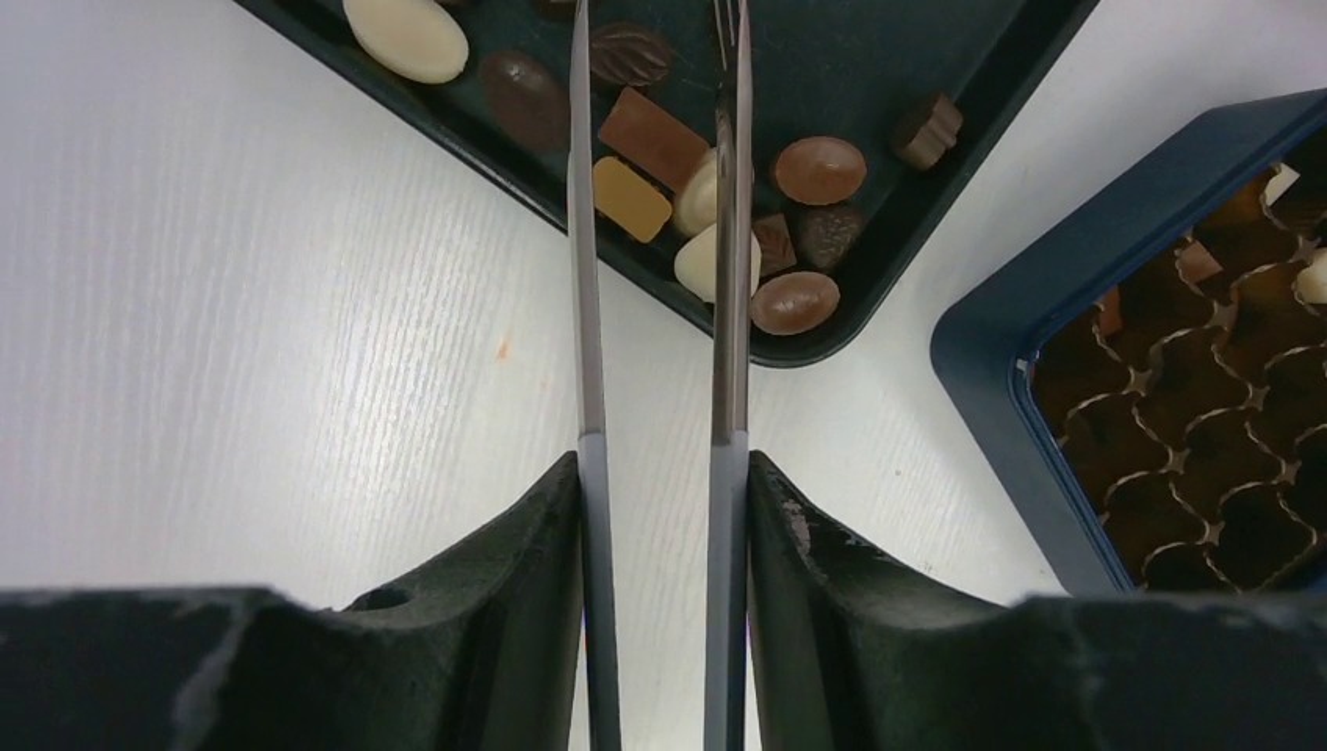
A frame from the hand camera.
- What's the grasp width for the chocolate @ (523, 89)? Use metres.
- 0.025 m
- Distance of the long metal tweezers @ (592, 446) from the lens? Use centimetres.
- 14.1 cm
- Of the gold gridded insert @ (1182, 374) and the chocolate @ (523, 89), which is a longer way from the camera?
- the gold gridded insert
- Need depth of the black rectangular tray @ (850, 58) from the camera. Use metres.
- 0.262 m
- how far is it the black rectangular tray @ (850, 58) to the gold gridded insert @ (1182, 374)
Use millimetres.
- 199 mm
